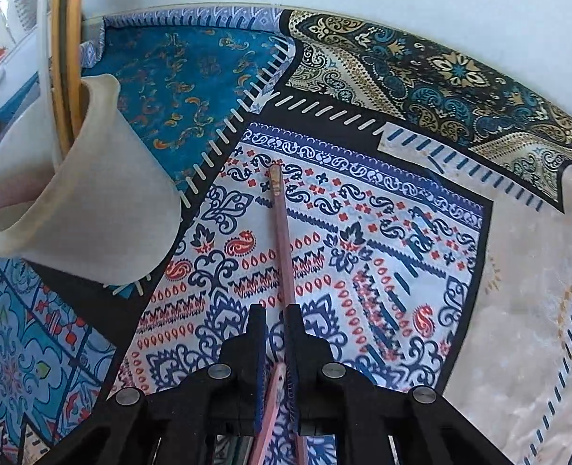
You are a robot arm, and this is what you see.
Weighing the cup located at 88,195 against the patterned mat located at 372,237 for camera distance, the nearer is the cup.
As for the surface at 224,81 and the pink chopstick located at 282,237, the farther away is the surface at 224,81.
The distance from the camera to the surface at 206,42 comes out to 234 millimetres.
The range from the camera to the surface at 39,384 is 138 millimetres.
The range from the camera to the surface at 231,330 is 146 millimetres.
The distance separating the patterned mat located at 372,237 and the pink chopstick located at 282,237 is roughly 50 millimetres.
